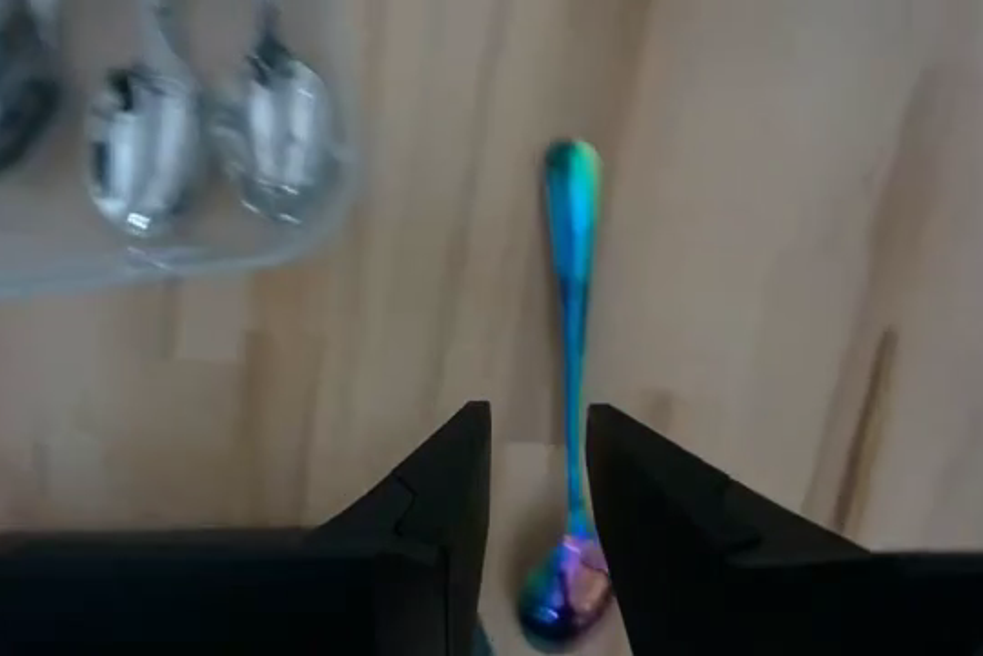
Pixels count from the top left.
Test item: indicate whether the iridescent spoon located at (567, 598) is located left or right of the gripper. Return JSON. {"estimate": "right"}
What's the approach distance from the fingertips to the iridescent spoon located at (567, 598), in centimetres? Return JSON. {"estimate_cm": 8.2}
